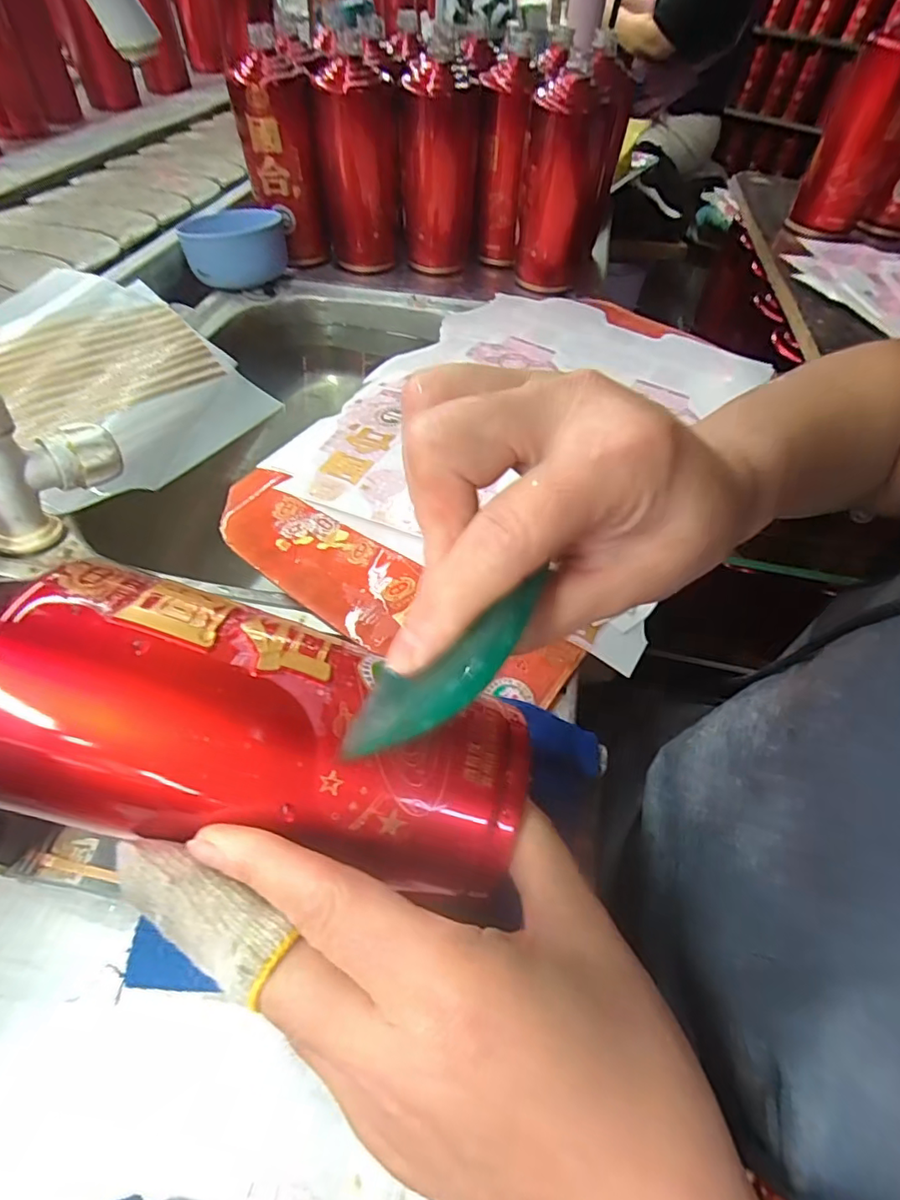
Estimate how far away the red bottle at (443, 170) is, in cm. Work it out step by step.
Edge pixels: (438, 38), (438, 276)
True size ≈ 26.9 cm
Size in pixels = 276 − 38 = 238 px
Focal length ≈ 540 px
Depth = focal length × true size / size in pixels = 540 × 26.9 / 238 = 61.0 cm
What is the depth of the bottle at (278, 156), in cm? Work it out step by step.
Edge pixels: (264, 50), (292, 265)
True size ≈ 23.3 cm
Size in pixels = √((292 − 264)² + (265 − 50)²) = 217 px
Depth = focal length × true size / size in pixels = 540 × 23.3 / 217 = 58.0 cm
